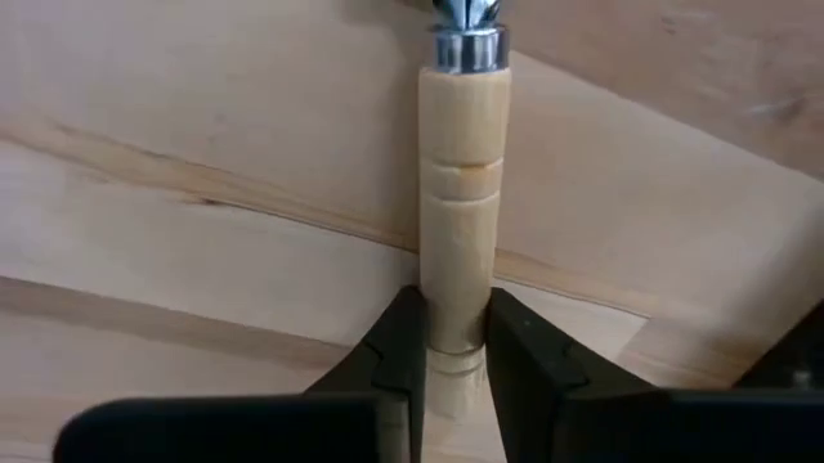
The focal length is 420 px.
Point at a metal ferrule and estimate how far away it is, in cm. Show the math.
Pixel: (470, 49)
Edge pixels: (435, 50), (508, 48)
Size in pixels = √((508 - 435)² + (50 - 48)²) = 73 px
Actual size ≈ 1.3 cm
Depth = focal length × actual size / size in pixels = 420 × 1.3 / 73 = 7.5 cm
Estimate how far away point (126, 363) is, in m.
0.123
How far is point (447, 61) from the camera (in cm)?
7.3
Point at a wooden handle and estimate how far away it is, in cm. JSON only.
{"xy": [465, 98], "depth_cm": 7.5}
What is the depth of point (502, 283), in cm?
11.4
